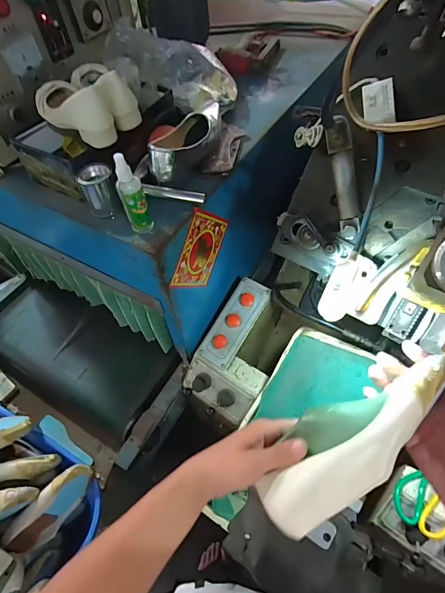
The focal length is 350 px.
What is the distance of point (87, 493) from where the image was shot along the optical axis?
2.410 feet

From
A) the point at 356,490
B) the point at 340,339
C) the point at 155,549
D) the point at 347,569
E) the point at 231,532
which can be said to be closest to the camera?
the point at 356,490

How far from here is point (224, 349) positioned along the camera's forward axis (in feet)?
2.767

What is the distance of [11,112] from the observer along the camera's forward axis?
2.267 ft

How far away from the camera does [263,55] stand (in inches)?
36.06

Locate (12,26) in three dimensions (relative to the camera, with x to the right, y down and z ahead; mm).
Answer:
(-385, -496, 636)

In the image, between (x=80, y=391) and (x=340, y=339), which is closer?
(x=340, y=339)

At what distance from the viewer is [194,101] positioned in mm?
771

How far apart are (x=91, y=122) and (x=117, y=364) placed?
649 mm

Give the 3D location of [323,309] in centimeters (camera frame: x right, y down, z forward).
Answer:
(12.2, 1.6, 42.2)

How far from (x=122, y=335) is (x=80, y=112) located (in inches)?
24.58

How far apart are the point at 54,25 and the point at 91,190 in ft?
1.237

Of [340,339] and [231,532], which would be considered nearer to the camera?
[231,532]

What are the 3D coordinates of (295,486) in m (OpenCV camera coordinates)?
(0.077, 0.202, 0.369)

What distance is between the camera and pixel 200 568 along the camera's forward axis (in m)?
0.633

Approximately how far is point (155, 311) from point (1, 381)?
2.147 feet

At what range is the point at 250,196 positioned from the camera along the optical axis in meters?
0.844

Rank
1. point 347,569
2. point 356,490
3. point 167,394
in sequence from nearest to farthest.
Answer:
point 356,490, point 347,569, point 167,394

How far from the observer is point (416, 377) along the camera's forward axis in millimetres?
376

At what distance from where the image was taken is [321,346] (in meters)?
0.717

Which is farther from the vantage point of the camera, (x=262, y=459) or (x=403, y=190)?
(x=403, y=190)

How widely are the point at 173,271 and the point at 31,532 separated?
2.034ft

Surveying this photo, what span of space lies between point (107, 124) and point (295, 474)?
1.929 ft
